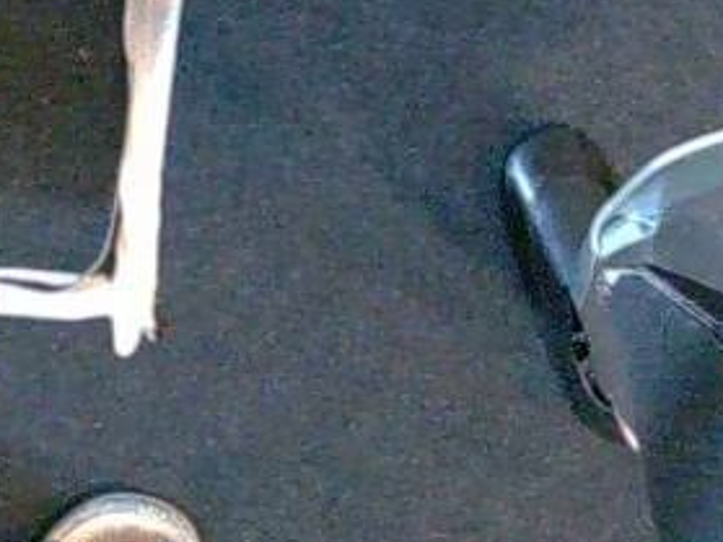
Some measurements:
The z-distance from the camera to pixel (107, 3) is 23.1 inches.
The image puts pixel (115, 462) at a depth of 25.8 inches.
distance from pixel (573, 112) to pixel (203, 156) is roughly 8.6 inches
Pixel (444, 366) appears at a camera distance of 25.8 inches.
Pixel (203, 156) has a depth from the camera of 24.1 inches.
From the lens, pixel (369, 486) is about 26.4 inches away.
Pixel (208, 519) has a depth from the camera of 26.3 inches.
